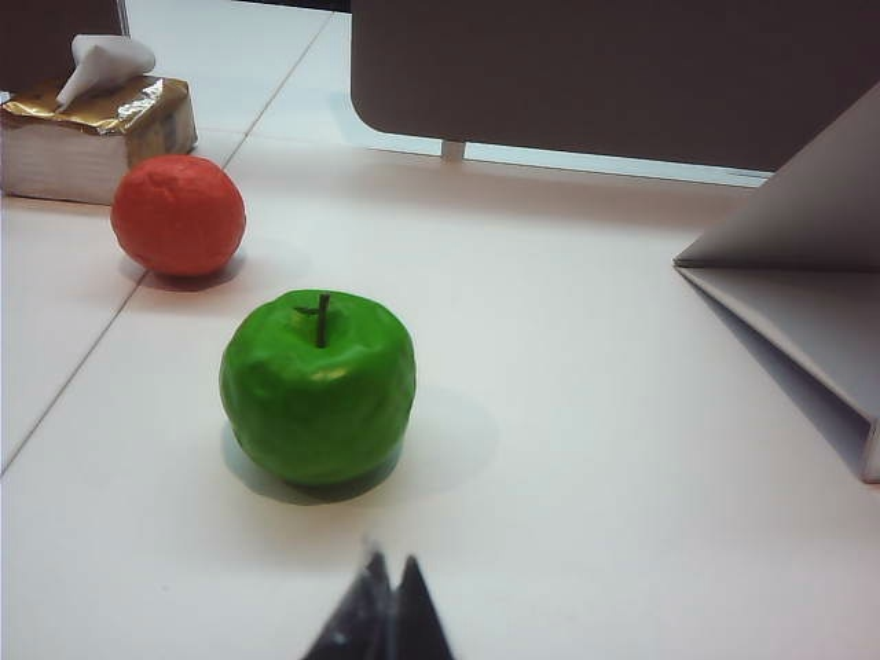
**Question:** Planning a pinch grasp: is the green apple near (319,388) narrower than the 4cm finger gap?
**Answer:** no

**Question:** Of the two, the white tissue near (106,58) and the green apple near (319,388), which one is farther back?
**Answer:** the white tissue

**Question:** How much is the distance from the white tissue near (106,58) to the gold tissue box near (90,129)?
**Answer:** 7.5cm

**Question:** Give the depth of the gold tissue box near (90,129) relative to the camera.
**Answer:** 43.0cm

